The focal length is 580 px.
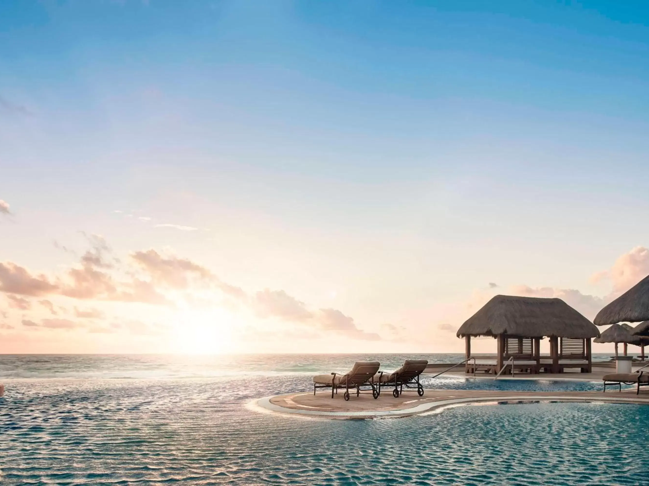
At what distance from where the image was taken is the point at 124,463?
8444mm

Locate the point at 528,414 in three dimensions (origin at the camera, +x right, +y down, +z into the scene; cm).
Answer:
(475, 399, 1342)

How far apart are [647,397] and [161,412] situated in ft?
45.1

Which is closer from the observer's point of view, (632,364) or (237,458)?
(237,458)

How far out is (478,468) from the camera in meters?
8.03

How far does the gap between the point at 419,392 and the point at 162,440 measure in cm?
825

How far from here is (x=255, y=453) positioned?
8936 millimetres

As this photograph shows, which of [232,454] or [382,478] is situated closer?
[382,478]

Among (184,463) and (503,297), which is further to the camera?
(503,297)

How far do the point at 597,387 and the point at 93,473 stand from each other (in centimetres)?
1960

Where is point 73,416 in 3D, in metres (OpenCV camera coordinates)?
(-6.20, 4.29, 14.15)

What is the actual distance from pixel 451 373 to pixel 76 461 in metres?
25.7

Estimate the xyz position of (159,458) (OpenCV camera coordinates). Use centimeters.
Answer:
(-251, 329, 874)

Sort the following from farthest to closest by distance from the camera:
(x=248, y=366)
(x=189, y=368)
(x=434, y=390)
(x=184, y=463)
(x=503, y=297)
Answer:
(x=248, y=366) > (x=189, y=368) > (x=503, y=297) > (x=434, y=390) > (x=184, y=463)

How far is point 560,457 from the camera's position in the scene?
8.72 m

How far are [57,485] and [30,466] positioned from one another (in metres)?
1.52

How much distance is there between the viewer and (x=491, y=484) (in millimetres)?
7157

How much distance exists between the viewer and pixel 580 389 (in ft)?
69.2

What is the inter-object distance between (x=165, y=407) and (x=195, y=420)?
3.28m

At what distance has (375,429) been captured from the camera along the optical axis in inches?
430

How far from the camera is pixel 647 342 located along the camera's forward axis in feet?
130

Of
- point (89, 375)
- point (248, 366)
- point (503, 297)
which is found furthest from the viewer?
point (248, 366)

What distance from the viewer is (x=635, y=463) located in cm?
840
